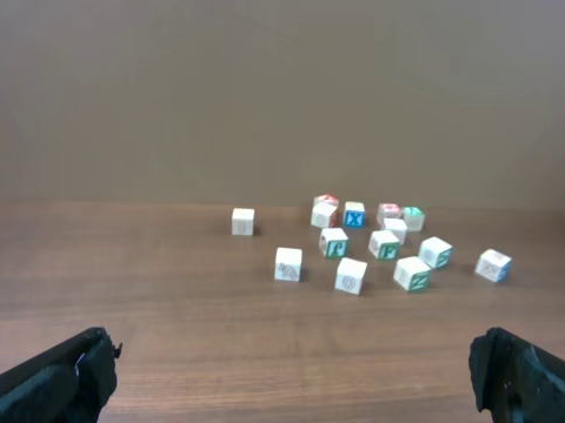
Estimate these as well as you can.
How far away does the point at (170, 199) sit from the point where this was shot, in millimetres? Around 653 mm.
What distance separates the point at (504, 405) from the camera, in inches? Around 3.3 in.
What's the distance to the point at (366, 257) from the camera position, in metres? Around 0.536 m.
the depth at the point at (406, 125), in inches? Around 24.8 in.
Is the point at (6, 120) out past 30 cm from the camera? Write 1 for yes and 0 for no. 1
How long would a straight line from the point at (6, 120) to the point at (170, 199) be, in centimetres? Around 25.4 cm.
